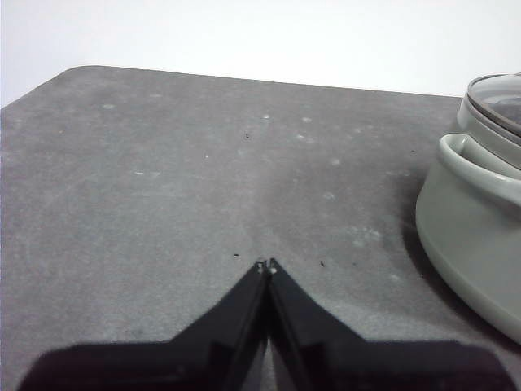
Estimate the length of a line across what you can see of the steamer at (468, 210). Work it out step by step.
Physical size ≈ 16.3 cm
Edge pixels: (468, 86), (468, 304)
Size in pixels = 304 - 86 = 218 px
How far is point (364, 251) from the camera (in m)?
0.332
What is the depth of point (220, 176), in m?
0.418
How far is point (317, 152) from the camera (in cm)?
49.4
